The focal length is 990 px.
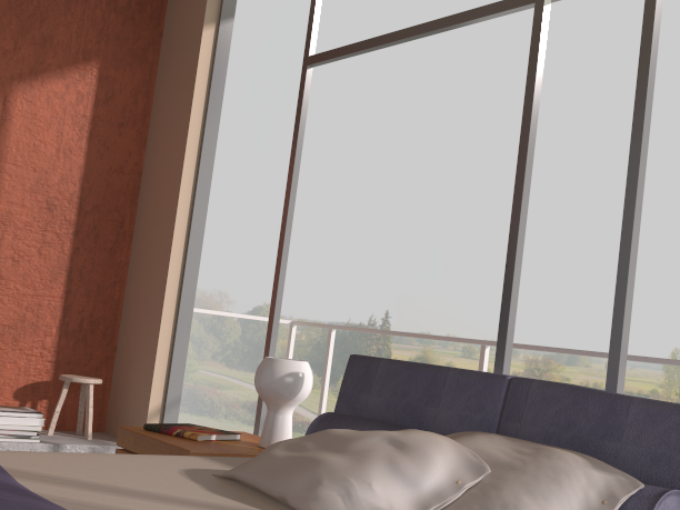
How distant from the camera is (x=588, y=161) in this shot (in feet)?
73.7

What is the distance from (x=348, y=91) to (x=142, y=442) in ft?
65.2

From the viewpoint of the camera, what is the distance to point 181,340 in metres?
5.76

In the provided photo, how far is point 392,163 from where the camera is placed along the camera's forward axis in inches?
899

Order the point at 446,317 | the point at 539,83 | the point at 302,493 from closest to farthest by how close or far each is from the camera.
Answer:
the point at 302,493 → the point at 539,83 → the point at 446,317

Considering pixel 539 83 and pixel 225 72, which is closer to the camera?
pixel 539 83

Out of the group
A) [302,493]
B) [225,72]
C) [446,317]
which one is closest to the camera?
[302,493]

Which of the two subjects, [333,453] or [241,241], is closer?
[333,453]

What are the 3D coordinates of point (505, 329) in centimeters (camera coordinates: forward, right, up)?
(355, 60, -27)

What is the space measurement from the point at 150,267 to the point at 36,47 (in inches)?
56.6

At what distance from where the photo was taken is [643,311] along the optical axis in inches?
867

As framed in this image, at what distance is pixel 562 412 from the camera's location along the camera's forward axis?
2709 mm

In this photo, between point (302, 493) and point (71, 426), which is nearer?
point (302, 493)

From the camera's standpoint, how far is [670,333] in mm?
21926

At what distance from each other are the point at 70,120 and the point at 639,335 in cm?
1822

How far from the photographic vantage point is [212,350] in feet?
74.8

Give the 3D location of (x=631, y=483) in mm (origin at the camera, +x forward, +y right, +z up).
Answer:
(2276, 687, -540)

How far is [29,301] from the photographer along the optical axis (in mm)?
5886

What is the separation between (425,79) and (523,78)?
2310mm

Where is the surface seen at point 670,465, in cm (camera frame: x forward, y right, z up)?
(238, 82, -52)

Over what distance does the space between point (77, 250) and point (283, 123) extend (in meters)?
17.4

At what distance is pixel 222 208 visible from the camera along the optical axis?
23.1 m

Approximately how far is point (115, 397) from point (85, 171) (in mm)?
1373
